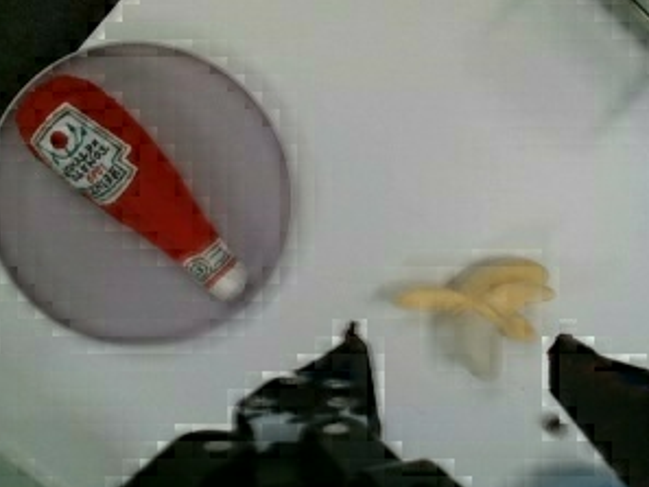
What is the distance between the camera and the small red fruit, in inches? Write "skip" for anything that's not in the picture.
skip

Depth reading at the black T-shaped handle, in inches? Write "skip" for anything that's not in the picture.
skip

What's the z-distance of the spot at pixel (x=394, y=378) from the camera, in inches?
It's about 21.3 in away.

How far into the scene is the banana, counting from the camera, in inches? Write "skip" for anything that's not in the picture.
The depth is 21.3 in.

